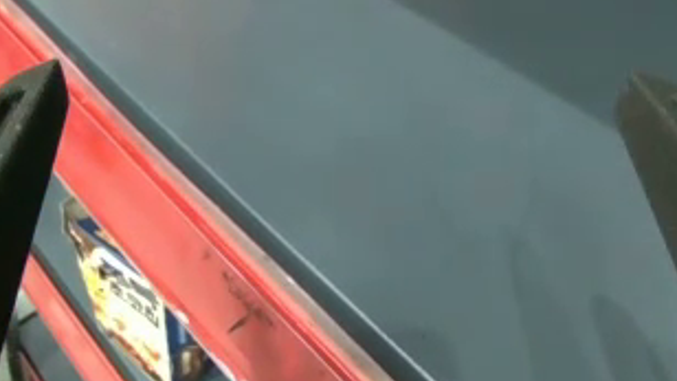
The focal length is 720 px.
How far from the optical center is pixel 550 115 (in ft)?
0.90

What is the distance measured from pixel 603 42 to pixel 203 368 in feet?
1.39

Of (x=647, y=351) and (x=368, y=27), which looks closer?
(x=647, y=351)

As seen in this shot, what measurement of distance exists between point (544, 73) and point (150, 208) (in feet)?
0.53

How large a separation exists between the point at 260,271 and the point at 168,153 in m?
0.07

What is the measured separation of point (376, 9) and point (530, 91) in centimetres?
7.5

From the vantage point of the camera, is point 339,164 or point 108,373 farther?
point 108,373

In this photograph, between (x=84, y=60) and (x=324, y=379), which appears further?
(x=84, y=60)

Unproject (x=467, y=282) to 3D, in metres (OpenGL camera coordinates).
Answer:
(0.038, -0.027, -0.227)

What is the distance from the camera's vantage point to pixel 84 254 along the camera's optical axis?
1.825 feet

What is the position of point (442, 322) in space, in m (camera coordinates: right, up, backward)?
(0.030, -0.037, -0.217)

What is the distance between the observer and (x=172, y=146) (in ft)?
0.84

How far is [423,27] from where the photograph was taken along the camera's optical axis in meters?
0.30

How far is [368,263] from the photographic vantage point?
0.23 meters

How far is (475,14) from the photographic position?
0.31m

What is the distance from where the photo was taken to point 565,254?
0.773 feet

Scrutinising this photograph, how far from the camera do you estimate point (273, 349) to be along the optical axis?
0.726 ft
